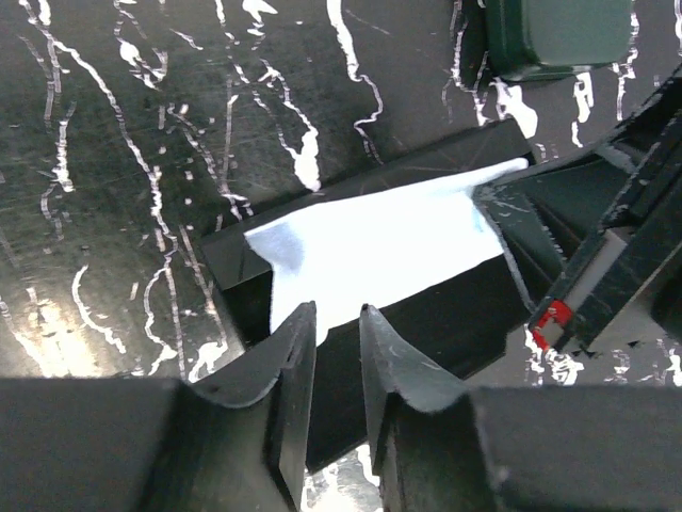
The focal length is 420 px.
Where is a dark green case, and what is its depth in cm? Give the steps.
Location: (540, 40)
Opposite edges: (488, 40), (629, 40)
Apparent size = 629 − 488 = 141 px
Real size ≈ 7.3 cm
Distance from the camera = focal length × real size ÷ apparent size = 420 × 7.3 ÷ 141 = 21.7 cm
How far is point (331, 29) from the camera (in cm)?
19.2
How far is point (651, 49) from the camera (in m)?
0.26
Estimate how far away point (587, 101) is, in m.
0.25
